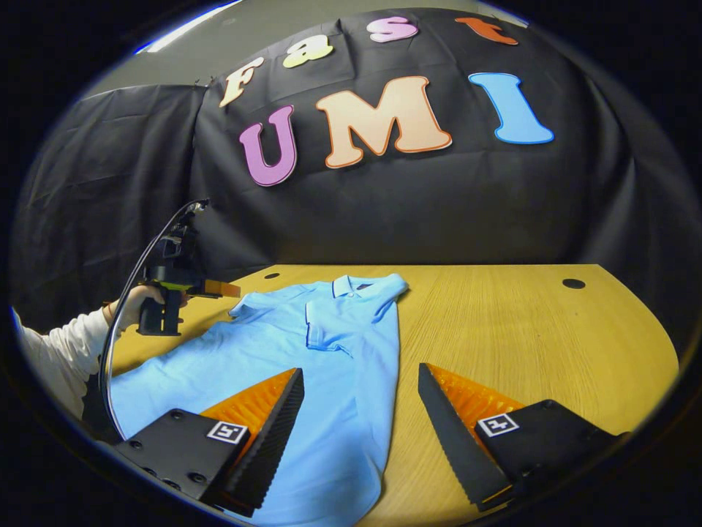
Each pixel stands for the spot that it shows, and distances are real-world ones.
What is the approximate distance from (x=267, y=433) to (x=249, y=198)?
2.969ft

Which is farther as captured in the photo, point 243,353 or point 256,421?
point 243,353

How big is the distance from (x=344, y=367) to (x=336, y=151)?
63.4 cm

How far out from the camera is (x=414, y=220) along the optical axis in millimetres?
605

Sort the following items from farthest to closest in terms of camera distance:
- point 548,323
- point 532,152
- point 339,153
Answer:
point 339,153, point 532,152, point 548,323

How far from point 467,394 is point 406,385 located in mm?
136

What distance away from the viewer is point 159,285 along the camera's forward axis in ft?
0.904

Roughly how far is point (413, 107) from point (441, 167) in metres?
0.218

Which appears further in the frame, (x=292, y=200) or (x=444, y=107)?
(x=292, y=200)

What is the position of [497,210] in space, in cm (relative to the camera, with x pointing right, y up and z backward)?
(37.0, 15.6, -49.4)

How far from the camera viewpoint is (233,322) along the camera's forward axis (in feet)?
1.350

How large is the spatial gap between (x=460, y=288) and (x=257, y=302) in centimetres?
44.5

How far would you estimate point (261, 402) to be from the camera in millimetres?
90

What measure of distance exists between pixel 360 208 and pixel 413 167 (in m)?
0.201

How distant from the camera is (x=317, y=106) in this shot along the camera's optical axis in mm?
586

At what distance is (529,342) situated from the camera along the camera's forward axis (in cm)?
21.6

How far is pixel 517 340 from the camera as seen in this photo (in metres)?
0.227

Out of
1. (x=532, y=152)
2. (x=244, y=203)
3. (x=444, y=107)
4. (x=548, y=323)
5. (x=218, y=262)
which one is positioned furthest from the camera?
(x=218, y=262)

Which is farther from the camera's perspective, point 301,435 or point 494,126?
point 494,126

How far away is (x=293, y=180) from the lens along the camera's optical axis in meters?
0.710

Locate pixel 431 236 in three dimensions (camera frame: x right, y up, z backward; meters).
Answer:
(0.216, 0.083, -0.602)

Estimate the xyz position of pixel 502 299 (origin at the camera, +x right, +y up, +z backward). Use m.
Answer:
(0.265, -0.070, -0.341)

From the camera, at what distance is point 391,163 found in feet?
1.876
